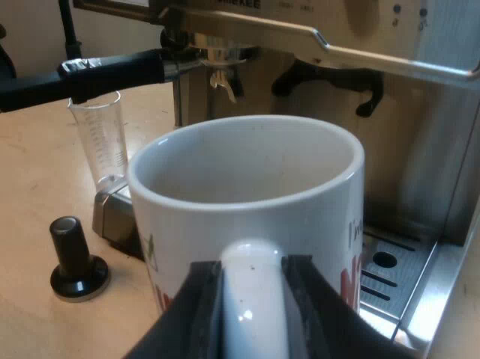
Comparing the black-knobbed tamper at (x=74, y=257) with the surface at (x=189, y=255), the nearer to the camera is the surface at (x=189, y=255).
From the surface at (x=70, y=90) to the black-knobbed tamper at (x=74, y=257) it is 14.7 cm.
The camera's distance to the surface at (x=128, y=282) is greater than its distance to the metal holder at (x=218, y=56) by 7.1 cm.
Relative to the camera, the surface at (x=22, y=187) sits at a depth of 54.5 cm.
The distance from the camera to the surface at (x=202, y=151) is 18.7 cm.
